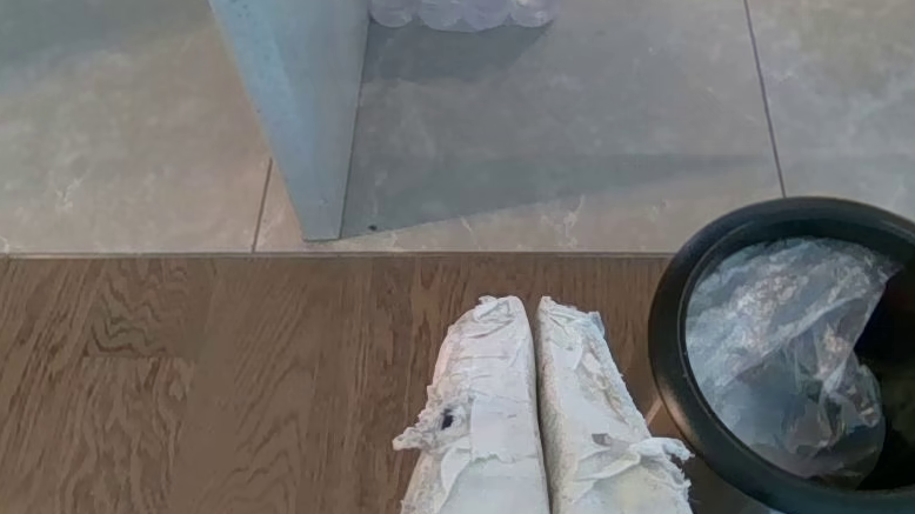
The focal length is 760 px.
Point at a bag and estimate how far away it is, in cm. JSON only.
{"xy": [789, 356], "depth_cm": 45.0}
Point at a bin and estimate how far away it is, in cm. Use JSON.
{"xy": [836, 512], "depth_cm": 40.6}
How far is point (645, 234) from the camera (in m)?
0.88
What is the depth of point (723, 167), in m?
0.92
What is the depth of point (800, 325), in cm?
45.2
